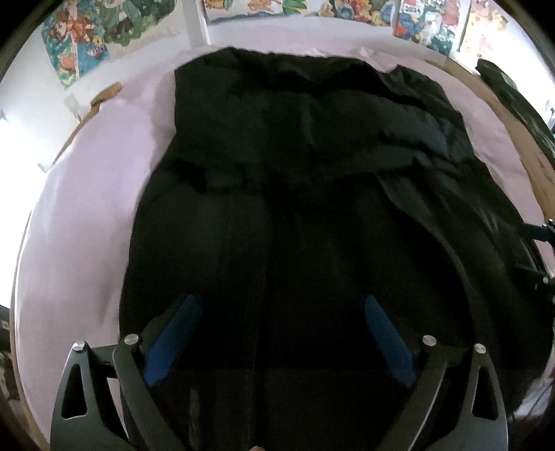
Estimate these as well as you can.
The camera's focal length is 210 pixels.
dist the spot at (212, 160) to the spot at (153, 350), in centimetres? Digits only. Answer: 19.0
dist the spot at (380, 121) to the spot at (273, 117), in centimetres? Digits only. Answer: 12.7
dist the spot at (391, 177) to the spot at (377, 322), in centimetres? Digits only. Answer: 17.1
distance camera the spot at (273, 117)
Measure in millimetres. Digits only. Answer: 226
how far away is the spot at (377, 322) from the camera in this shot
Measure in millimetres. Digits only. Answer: 91
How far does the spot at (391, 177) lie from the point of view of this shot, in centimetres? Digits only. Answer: 20.3
